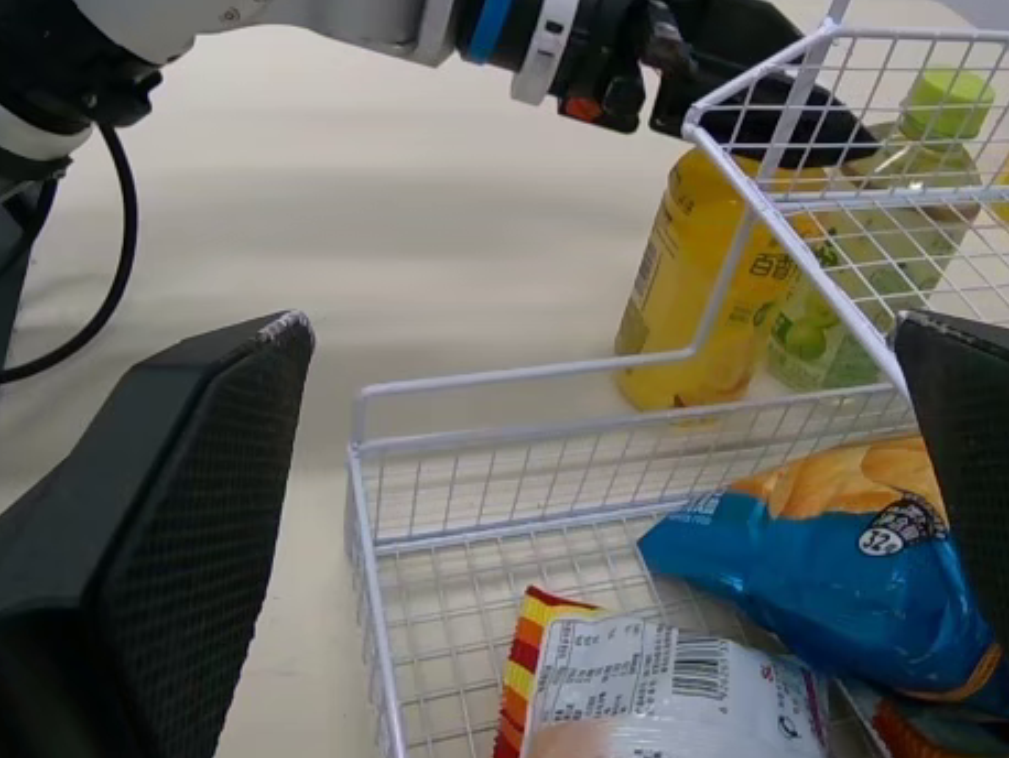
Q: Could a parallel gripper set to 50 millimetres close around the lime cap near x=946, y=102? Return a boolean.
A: true
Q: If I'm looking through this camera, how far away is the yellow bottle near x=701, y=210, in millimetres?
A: 307
